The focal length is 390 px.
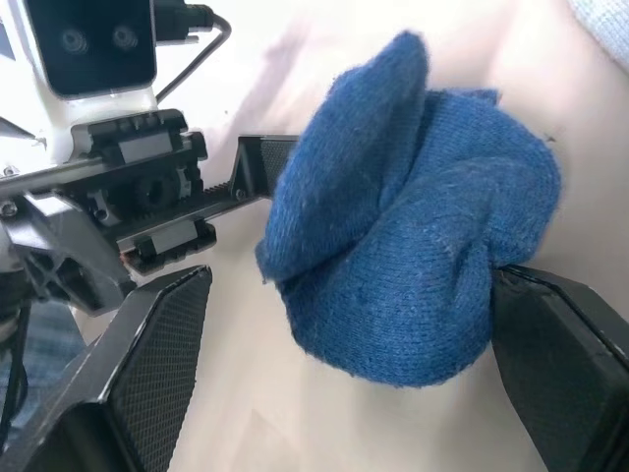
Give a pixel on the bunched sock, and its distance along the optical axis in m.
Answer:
(414, 265), 0.083 m

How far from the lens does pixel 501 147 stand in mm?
93

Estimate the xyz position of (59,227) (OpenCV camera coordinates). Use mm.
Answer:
(-69, -2, 105)

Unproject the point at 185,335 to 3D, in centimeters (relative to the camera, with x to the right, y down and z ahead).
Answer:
(-2.7, 2.1, 8.3)

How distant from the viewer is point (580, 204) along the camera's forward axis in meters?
0.098

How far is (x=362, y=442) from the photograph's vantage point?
5.00 inches

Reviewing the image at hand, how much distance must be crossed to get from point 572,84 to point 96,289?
14.7 centimetres

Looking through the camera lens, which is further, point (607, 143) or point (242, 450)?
point (242, 450)

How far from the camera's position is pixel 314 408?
5.70 inches

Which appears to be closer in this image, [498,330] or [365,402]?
[498,330]

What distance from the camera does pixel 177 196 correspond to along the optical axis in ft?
0.525

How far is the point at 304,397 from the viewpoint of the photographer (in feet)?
0.489

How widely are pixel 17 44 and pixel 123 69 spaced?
3.2cm

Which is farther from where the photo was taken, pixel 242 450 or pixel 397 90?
pixel 242 450

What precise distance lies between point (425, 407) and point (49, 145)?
159 mm

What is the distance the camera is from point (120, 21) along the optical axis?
12.9cm

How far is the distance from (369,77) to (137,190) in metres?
0.101

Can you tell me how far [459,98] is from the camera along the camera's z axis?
98 mm
